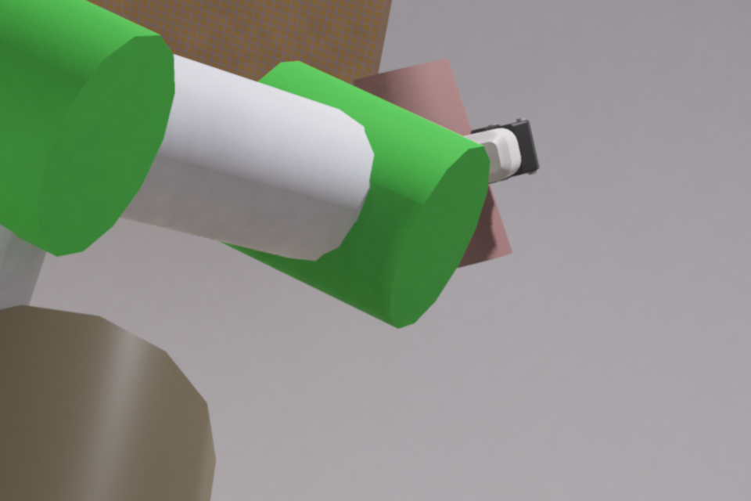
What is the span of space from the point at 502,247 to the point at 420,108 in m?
0.085

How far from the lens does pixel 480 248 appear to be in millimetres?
1351

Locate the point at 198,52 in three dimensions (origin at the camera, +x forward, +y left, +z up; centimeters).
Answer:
(304.0, 20.6, 22.9)

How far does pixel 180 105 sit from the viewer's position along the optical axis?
3.151ft

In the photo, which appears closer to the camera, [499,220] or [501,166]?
[501,166]

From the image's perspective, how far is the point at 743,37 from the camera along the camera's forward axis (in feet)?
11.758

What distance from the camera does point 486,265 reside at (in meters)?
3.093

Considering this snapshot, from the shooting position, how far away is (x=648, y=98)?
11.252 feet

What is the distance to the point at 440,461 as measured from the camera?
9.221 feet

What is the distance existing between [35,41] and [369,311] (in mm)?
261

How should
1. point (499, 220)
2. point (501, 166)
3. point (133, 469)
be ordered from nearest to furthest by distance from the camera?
1. point (133, 469)
2. point (501, 166)
3. point (499, 220)

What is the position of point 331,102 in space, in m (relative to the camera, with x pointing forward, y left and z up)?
(1.093, 0.018, 0.062)

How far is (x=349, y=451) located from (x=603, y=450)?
0.285 metres

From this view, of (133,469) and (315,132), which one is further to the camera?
(315,132)

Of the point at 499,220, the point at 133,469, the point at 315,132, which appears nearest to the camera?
the point at 133,469

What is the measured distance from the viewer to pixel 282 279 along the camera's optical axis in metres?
3.013

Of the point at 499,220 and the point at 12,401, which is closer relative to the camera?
the point at 12,401

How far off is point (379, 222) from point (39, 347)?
1.798 ft

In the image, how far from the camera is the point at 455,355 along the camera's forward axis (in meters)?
2.955

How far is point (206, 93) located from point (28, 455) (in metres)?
0.491

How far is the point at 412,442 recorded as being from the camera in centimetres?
282.7

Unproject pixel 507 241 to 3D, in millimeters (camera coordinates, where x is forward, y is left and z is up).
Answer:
(1372, -69, 5)

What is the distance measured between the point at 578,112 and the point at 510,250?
6.638ft
